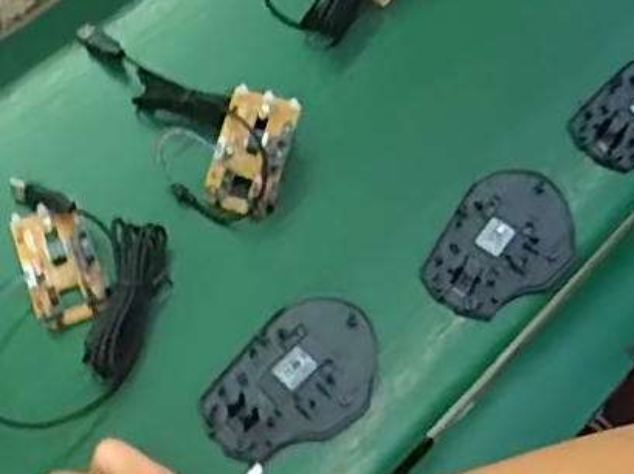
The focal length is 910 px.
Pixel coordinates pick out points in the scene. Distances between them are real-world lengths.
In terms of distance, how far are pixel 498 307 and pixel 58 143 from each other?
0.30m

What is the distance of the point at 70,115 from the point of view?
0.61m

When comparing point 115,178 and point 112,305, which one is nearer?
point 112,305

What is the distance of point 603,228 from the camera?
22.93 inches

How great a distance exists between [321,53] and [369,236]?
0.511ft

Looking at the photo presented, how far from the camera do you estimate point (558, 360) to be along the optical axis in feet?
1.74

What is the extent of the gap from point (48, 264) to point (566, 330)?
311mm

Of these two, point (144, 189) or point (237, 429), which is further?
point (144, 189)

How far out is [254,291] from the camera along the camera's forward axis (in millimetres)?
556

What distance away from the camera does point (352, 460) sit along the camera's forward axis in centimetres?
50.0

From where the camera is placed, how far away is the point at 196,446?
0.50 metres

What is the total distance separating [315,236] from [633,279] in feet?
0.63

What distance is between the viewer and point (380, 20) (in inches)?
26.50

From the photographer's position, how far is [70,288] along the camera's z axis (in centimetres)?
54.4

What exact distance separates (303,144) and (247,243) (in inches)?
3.22

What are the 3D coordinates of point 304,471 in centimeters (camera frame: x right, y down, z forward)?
(-0.7, 12.6, 49.5)

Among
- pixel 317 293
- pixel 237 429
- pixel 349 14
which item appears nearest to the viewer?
pixel 237 429

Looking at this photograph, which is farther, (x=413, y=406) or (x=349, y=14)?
(x=349, y=14)

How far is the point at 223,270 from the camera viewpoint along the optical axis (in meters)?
0.56

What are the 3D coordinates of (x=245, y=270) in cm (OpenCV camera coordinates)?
(-4.4, 2.1, 56.3)

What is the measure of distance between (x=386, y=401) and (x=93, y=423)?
0.17 m

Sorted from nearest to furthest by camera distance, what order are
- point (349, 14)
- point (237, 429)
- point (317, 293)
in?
point (237, 429)
point (317, 293)
point (349, 14)

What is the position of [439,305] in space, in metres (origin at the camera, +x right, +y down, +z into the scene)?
(0.072, 0.041, 0.549)
